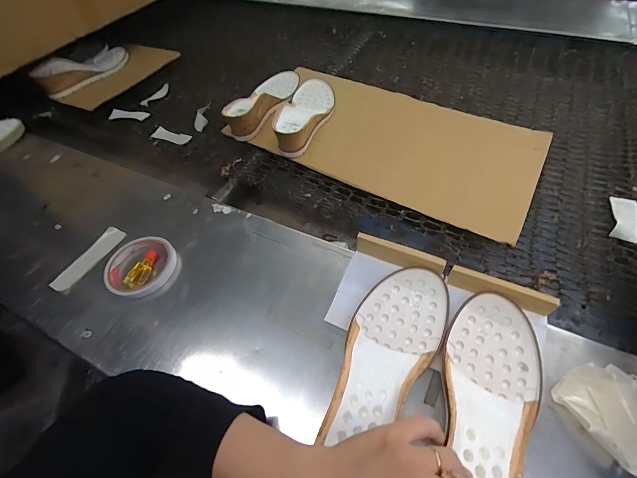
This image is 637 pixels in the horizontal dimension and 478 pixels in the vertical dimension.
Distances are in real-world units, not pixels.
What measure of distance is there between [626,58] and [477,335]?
793 millimetres

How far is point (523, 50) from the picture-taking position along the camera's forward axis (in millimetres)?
742

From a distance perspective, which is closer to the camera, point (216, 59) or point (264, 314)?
point (264, 314)

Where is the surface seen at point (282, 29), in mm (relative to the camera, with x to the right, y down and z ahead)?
(-105, -612, 914)

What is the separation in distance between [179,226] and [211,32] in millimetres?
722

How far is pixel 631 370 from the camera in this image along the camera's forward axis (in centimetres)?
32.0

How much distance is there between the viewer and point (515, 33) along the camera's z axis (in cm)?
79.4

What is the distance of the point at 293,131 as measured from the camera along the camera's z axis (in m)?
0.538

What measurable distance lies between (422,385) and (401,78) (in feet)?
2.186

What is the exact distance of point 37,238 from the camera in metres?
0.485

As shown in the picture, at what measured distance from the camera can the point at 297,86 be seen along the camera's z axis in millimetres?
702

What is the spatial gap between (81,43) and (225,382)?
2.998 feet

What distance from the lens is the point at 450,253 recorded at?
1.456 feet

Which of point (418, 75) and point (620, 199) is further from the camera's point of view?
point (418, 75)

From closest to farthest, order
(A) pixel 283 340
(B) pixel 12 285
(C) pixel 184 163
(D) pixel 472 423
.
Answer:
(D) pixel 472 423 → (A) pixel 283 340 → (B) pixel 12 285 → (C) pixel 184 163

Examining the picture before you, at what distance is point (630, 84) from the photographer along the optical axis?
24.58 inches

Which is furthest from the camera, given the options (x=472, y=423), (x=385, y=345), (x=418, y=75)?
(x=418, y=75)

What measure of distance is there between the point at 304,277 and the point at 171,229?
0.229m

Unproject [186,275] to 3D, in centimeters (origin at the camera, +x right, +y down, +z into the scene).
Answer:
(-18.0, 5.1, 44.0)

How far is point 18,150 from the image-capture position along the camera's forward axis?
2.126 feet

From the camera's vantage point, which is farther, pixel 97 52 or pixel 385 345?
pixel 97 52

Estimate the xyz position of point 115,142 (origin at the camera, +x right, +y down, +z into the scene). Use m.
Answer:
(-0.454, -0.217, 0.716)

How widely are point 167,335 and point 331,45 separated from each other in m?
0.804
